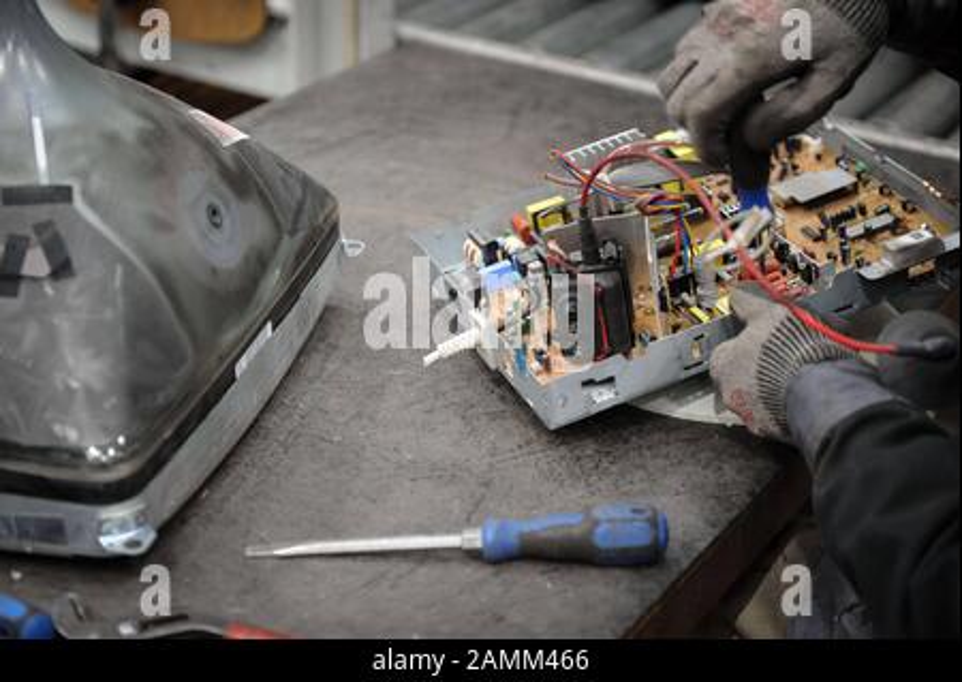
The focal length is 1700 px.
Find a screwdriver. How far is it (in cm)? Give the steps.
Location: (524, 539)
Opposite edges: (246, 552), (665, 535)
Size in pixels = √((665 − 246)² + (552 − 535)²) = 419 px
Real size ≈ 25.5 cm
Distance from the camera = focal length × real size / size in pixels = 1700 × 25.5 / 419 = 103.5 cm
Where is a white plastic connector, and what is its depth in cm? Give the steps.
Location: (462, 341)
Opposite edges: (424, 364), (488, 323)
Size in pixels = √((488 − 424)² + (364 − 323)²) = 76 px
Real size ≈ 5.2 cm
Distance from the camera = focal length × real size / size in pixels = 1700 × 5.2 / 76 = 116.3 cm
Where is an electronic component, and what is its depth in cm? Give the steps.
Location: (813, 187)
Opposite edges: (772, 195), (856, 180)
Size in pixels = √((856 − 772)² + (195 − 180)²) = 85 px
Real size ≈ 6.2 cm
Distance from the camera = focal length × real size / size in pixels = 1700 × 6.2 / 85 = 124.0 cm
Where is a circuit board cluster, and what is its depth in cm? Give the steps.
Location: (674, 246)
Opposite edges: (477, 289), (909, 199)
Size in pixels = √((909 − 477)² + (289 − 199)²) = 441 px
Real size ≈ 30.3 cm
Distance from the camera = focal length × real size / size in pixels = 1700 × 30.3 / 441 = 116.8 cm
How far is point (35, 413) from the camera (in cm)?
101.1
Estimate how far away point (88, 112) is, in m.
1.07
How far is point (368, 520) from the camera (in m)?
1.08
